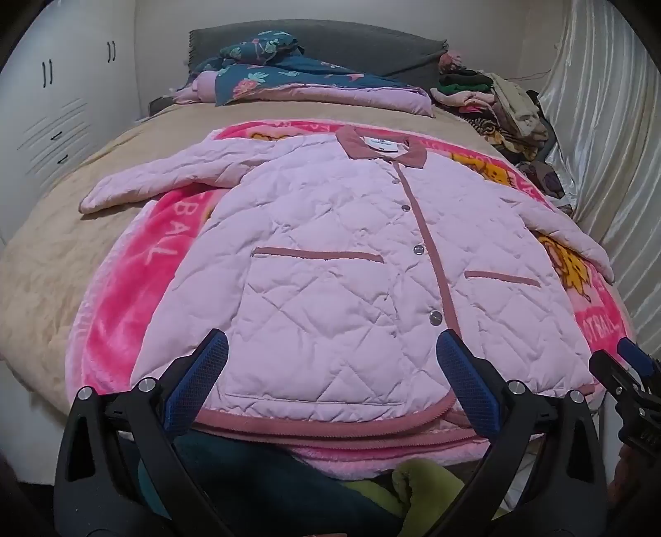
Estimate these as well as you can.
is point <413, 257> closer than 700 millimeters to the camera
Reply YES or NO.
YES.
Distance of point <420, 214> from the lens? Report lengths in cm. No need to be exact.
Approximately 37 centimeters.
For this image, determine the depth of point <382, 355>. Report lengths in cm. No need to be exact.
Approximately 21 centimeters.
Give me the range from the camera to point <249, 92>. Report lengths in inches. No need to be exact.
Approximately 43 inches.
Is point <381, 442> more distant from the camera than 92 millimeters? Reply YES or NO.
YES.
